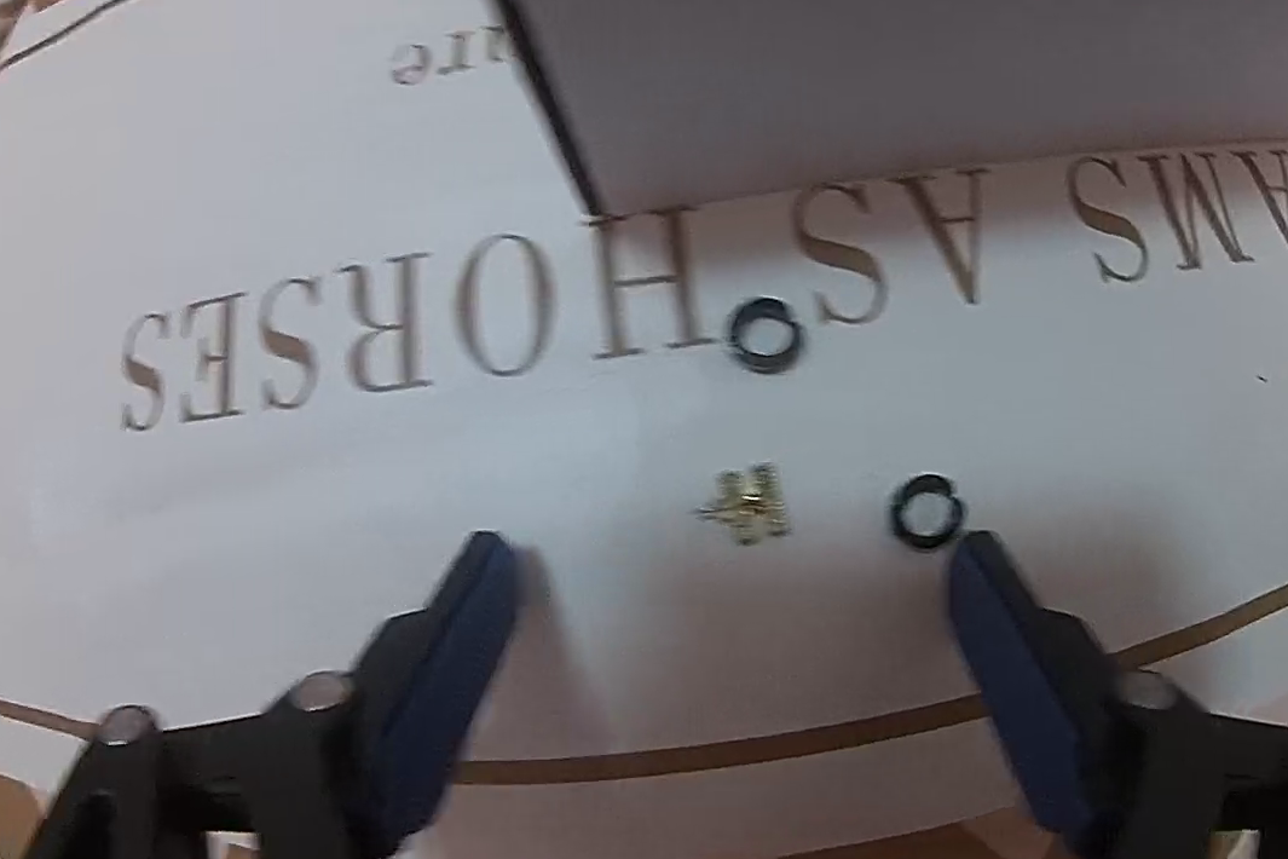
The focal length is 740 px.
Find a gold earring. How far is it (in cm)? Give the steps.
Location: (751, 491)
Edge pixels: (703, 517), (783, 496)
Span in the image = sqrt((783 - 703)**2 + (517 - 496)**2) = 83 px
Real span ~ 1.5 cm
Distance from the camera = focal length * real span / span in the image = 740 * 1.5 / 83 = 13.4 cm
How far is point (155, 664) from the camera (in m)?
0.119
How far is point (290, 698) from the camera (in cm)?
6.8
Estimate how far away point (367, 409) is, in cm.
13.4
